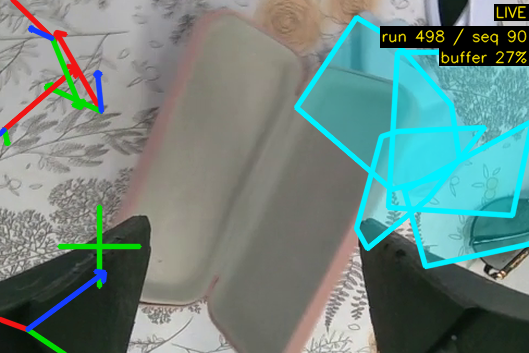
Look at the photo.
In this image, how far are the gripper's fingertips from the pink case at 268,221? 83 millimeters from the fingertips.
